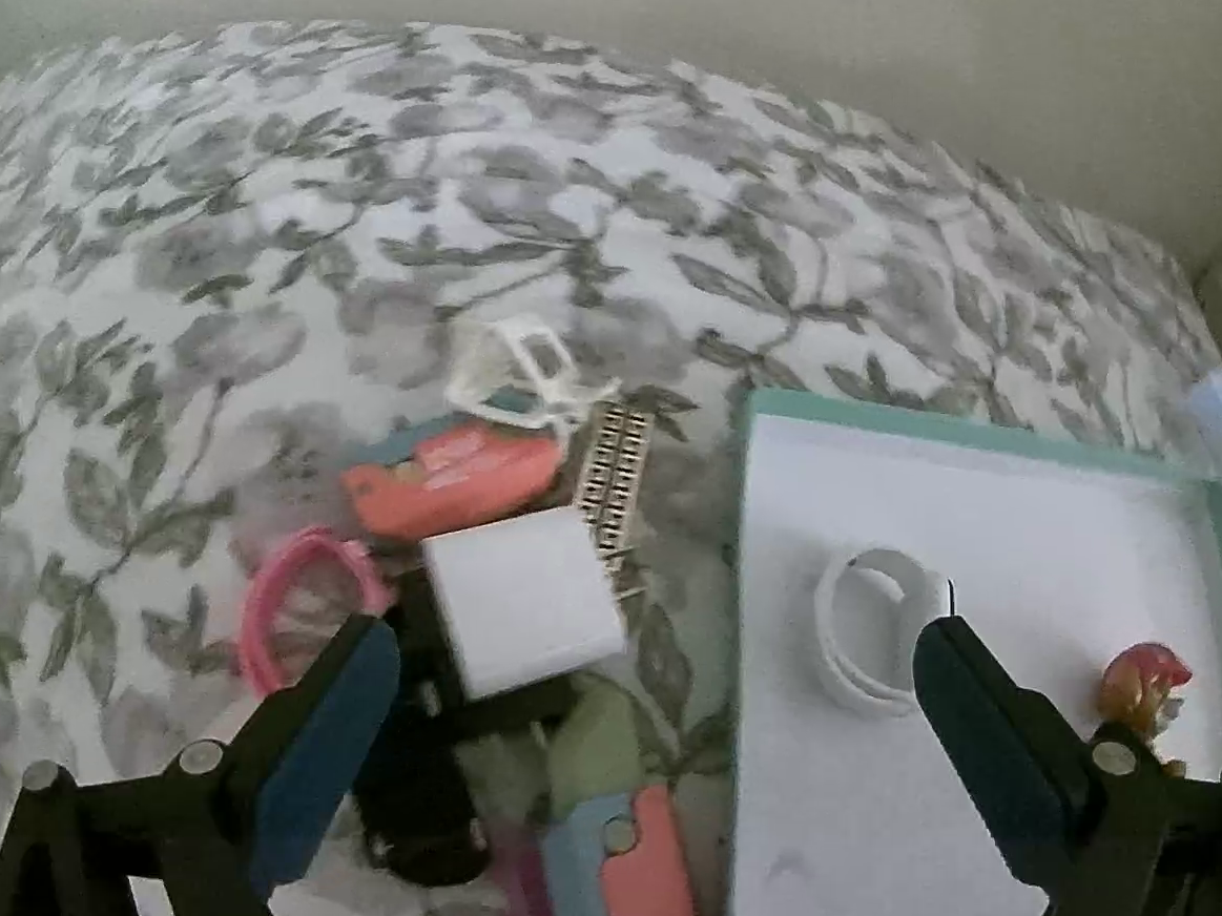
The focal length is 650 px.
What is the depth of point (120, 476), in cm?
19.3
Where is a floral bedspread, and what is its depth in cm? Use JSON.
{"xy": [103, 352], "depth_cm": 21.7}
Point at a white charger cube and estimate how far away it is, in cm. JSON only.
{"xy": [523, 594], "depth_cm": 15.1}
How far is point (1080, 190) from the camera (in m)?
0.462
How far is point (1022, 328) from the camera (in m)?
0.322
